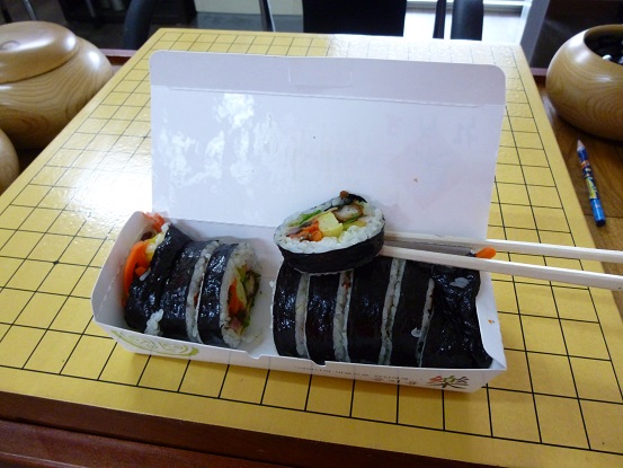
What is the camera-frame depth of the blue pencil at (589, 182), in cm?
40.9
